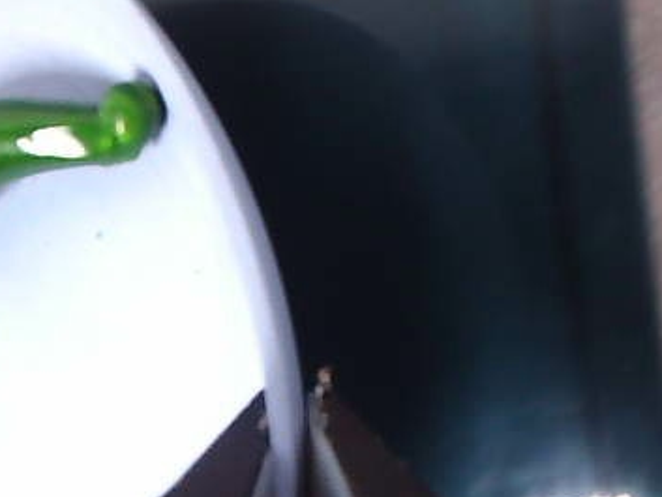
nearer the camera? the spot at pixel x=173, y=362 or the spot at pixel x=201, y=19 The spot at pixel x=173, y=362.
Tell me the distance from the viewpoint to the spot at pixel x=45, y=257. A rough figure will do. Roughly 16 cm from the viewpoint.
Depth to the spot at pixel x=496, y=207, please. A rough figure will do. 16 cm, roughly.
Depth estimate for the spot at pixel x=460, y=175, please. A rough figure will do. Approximately 16 cm.
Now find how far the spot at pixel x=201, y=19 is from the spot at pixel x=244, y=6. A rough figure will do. About 1 cm.
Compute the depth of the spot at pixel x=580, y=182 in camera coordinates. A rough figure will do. The depth is 15 cm.
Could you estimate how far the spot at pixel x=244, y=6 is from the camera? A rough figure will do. About 18 cm.
